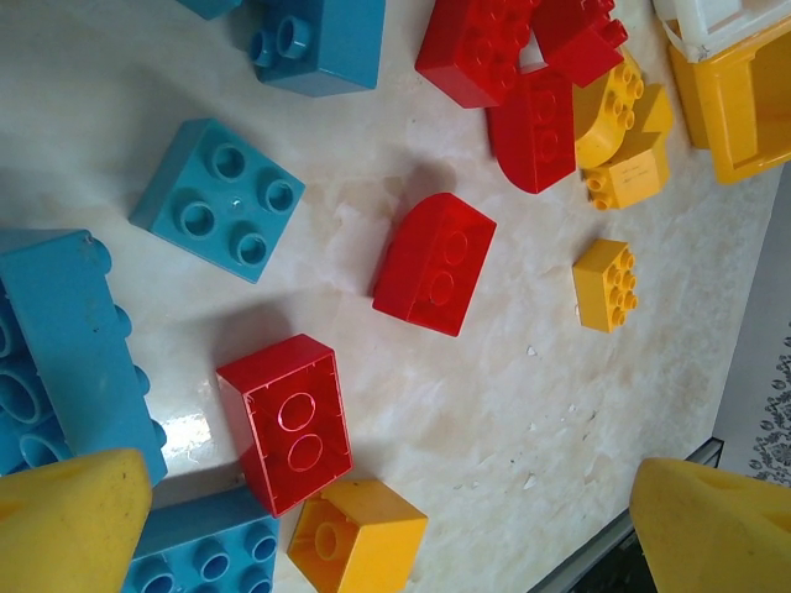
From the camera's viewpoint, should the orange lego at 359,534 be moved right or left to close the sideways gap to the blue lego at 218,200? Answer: Left.
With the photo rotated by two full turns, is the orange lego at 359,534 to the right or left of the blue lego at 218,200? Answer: Right.
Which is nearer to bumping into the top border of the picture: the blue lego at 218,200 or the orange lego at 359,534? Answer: The blue lego.
